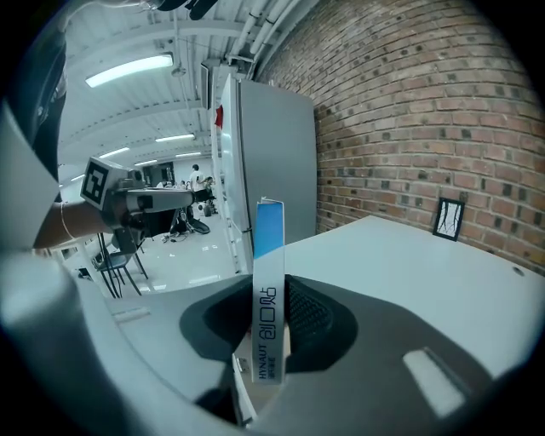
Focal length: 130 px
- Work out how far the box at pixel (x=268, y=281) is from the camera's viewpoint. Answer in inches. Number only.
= 3.5
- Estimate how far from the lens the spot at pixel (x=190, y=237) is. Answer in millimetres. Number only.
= 2187
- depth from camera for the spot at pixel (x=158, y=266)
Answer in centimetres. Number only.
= 131.1
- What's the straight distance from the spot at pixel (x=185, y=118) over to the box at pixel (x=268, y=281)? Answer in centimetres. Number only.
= 435.6
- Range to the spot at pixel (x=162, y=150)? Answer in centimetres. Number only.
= 339.9
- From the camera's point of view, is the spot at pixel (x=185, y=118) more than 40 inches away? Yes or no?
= Yes.
